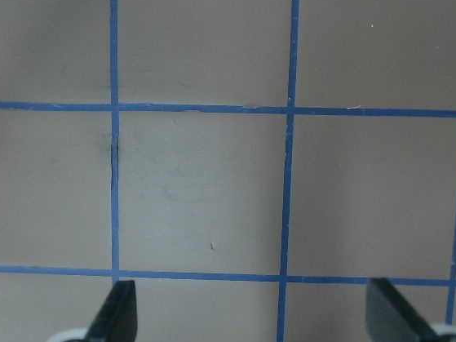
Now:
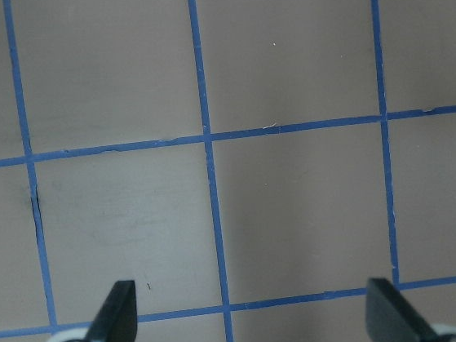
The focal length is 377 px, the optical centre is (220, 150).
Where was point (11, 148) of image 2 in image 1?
[98, 94]
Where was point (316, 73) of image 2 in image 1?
[410, 60]
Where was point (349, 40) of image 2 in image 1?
[448, 31]
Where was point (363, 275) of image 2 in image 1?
[423, 267]
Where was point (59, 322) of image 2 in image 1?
[121, 268]
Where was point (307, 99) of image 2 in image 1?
[396, 85]
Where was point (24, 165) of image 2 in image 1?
[109, 112]
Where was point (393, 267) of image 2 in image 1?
[453, 263]
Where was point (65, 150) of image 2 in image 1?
[150, 103]
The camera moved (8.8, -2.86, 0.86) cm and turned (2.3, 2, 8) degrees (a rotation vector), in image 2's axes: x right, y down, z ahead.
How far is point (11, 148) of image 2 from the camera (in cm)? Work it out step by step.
Same point in image 1: (98, 94)
Lens distortion: small
Corrected for the turn = (98, 94) rotated by (-2.3, -2, -8) degrees = (78, 127)
Parallax in x = 78 - 11 = 67 px
Pixels from centre = 78 - 220 = -142 px
Depth = (focal length · move right - pixels from centre · move ahead) / parallax = (377 · 8.8 - (-142) · 0.86) / 67 = (3317.6 - (-122.12)) / 67 = 3439.72 / 67 = 51.3 cm
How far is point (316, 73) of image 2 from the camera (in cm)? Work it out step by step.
Same point in image 1: (410, 60)
Lens distortion: small
Corrected for the turn = (410, 60) rotated by (-2.3, -2, -8) degrees = (379, 53)
Parallax in x = 379 - 316 = 63 px
Pixels from centre = 379 - 220 = 159 px
Depth = (focal length · move right - pixels from centre · move ahead) / parallax = (377 · 8.8 - 159 · 0.86) / 63 = (3317.6 - 136.74) / 63 = 3180.86 / 63 = 50.5 cm
